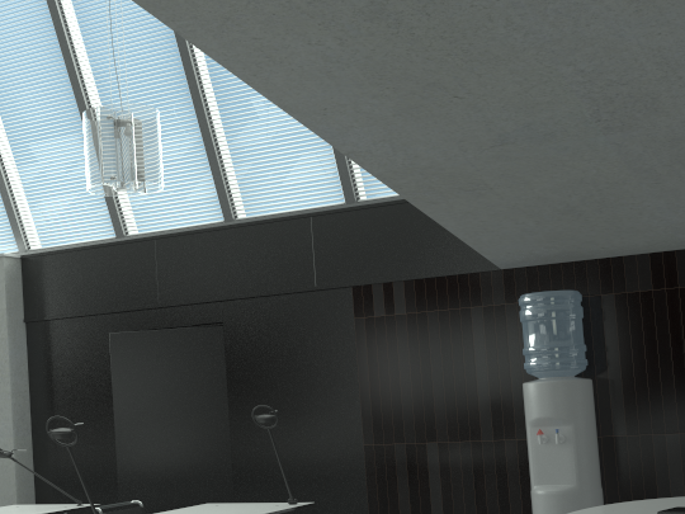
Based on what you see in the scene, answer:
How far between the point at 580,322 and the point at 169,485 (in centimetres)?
332

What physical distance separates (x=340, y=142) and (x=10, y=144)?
453cm

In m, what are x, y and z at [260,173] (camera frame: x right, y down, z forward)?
(-0.59, -0.60, 8.14)

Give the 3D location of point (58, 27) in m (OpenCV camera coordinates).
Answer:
(-2.11, -1.70, 8.43)

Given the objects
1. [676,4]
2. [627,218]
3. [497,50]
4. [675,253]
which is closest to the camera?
[676,4]

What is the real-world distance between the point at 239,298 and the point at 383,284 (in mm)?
1148

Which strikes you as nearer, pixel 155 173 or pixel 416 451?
pixel 155 173

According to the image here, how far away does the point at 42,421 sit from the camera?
351 inches

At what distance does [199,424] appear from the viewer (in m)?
8.25

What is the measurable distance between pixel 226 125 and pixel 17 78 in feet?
6.06

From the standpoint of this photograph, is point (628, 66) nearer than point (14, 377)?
Yes

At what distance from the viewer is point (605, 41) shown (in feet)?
13.9

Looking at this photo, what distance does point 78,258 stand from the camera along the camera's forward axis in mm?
8871

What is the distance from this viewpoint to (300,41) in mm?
4235

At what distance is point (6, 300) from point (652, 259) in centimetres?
498

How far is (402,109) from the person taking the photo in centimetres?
485

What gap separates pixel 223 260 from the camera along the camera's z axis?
27.2 feet

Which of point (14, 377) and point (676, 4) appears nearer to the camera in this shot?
point (676, 4)

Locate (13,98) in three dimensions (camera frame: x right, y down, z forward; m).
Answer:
(-2.58, -1.24, 8.81)

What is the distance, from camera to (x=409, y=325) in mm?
7602

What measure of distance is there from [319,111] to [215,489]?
415cm

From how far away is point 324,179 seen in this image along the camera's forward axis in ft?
26.1

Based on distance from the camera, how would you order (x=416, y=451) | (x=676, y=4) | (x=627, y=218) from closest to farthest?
1. (x=676, y=4)
2. (x=627, y=218)
3. (x=416, y=451)
